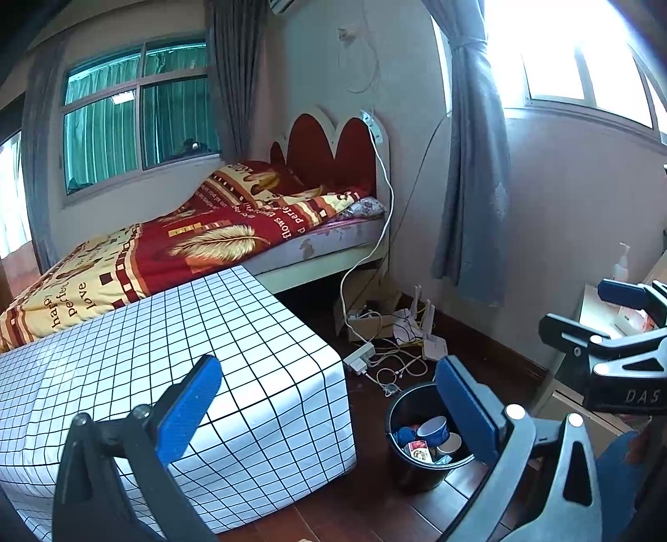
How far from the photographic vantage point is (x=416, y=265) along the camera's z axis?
45.72 inches

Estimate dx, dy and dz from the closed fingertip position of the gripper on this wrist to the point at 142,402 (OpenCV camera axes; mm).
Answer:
(-300, 158, 175)

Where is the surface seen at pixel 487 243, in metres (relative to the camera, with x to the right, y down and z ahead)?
(0.487, -0.123, 0.658)

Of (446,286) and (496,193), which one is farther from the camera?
(446,286)

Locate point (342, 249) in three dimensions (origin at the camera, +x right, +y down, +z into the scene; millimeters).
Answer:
(70, -149, 1098)

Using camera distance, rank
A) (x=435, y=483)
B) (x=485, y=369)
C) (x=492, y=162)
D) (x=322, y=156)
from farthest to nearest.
1. (x=322, y=156)
2. (x=485, y=369)
3. (x=492, y=162)
4. (x=435, y=483)

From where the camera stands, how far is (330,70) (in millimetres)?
1164

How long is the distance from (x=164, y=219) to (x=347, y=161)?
3.902ft

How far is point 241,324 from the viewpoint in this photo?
1.638ft

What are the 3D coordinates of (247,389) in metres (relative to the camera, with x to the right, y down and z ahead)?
(-0.115, 0.154, 0.340)

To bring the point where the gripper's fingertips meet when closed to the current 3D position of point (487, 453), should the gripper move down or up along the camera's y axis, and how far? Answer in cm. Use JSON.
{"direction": "down", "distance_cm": 2.3}

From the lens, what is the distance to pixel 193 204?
168.7 centimetres

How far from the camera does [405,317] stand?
1.179 meters

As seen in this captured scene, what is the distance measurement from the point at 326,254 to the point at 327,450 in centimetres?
77.5

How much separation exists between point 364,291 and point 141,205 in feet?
6.289

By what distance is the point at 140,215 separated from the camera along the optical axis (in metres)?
1.675

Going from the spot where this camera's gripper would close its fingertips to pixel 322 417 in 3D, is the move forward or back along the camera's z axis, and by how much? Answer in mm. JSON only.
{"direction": "forward", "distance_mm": 274}

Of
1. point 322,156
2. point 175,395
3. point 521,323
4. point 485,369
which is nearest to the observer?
point 175,395

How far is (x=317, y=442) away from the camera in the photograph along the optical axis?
414 millimetres

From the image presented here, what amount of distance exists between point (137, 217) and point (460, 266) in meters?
2.279

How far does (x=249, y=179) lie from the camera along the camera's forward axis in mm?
1540

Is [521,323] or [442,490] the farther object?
[521,323]

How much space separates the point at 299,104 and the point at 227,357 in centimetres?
184.1

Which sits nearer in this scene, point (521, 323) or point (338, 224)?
point (521, 323)

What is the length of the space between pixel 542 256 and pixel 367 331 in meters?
0.763

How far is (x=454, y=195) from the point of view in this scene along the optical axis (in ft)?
2.381

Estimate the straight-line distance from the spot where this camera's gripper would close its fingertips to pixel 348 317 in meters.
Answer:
1.087
